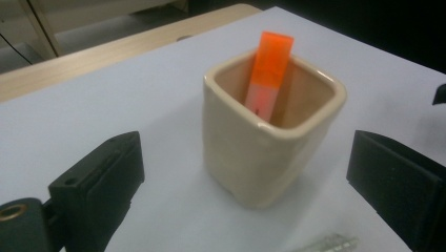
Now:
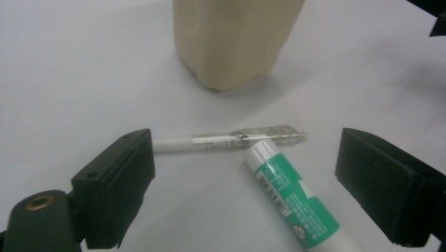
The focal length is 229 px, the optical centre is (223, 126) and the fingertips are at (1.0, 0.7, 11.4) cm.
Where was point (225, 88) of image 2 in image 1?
[265, 204]
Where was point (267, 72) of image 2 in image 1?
[300, 173]
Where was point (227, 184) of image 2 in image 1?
out of view
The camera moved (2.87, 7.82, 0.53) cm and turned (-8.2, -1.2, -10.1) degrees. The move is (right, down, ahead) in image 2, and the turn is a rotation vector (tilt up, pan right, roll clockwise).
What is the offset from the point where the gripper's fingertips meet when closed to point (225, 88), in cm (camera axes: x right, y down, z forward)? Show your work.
In image 1: (265, 204)
Lens distortion: small
Without the rotation = (265, 204) rotated by (8.2, 1.2, 10.1) degrees = (257, 175)
Shift in y = 175 - 88 = 87 px
Pixels from centre = 175 - 126 = 49 px
Depth = (focal length × move down - pixels from centre × move ahead) / shift = (229 × 7.82 - 49 × 0.53) / 87 = (1790.78 - 25.97) / 87 = 1764.81 / 87 = 20.3 cm
Right of the camera = (x - centre x) × depth / focal length = (225 - 223) × 20.3 / 229 = 0.2 cm
Down from the camera = (y - centre y) × depth / focal length = (88 - 126) × 20.3 / 229 = -3.4 cm
From the fingertips = (right, down, depth) - fingertips = (0.2, -3.4, 20.3) - (1.0, 0.7, 11.4) = (-0.8, -4.1, 8.9) cm
Between the fingers? no
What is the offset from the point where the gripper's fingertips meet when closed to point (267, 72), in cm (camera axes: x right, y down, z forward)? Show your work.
In image 1: (300, 173)
Lens distortion: small
Without the rotation = (300, 173) rotated by (8.2, 1.2, 10.1) degrees = (297, 153)
Shift in y = 153 - 72 = 81 px
Pixels from centre = 153 - 126 = 27 px
Depth = (focal length × move down - pixels from centre × move ahead) / shift = (229 × 7.82 - 27 × 0.53) / 81 = (1790.78 - 14.31) / 81 = 1776.47 / 81 = 21.9 cm
Right of the camera = (x - centre x) × depth / focal length = (267 - 223) × 21.9 / 229 = 4.2 cm
Down from the camera = (y - centre y) × depth / focal length = (72 - 126) × 21.9 / 229 = -5.2 cm
From the fingertips = (right, down, depth) - fingertips = (4.2, -5.2, 21.9) - (1.0, 0.7, 11.4) = (3.2, -5.9, 10.5) cm
Between the fingers? no
